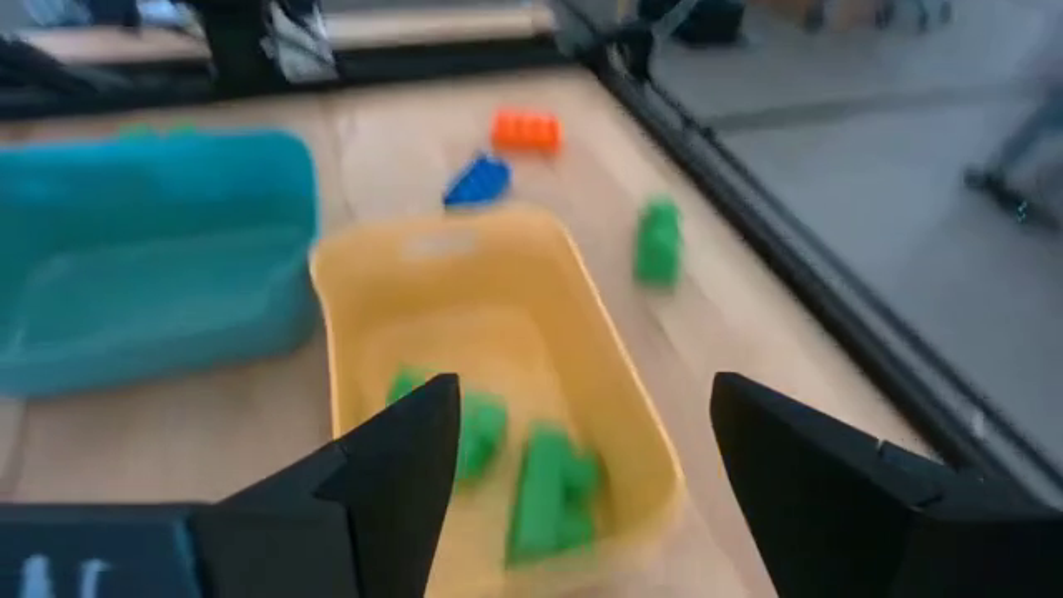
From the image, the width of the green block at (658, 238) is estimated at 3.2 centimeters.
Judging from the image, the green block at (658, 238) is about 6.6 centimeters long.
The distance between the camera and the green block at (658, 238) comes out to 37.4 centimeters.
